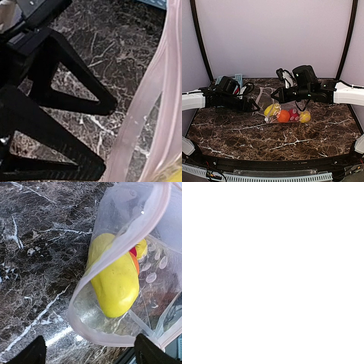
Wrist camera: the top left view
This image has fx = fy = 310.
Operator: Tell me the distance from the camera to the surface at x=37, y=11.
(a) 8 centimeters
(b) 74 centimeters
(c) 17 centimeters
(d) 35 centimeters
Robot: c
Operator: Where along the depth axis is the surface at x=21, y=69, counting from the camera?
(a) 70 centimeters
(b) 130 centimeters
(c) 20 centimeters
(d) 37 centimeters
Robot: c
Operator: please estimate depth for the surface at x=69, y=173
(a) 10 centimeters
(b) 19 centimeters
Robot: b
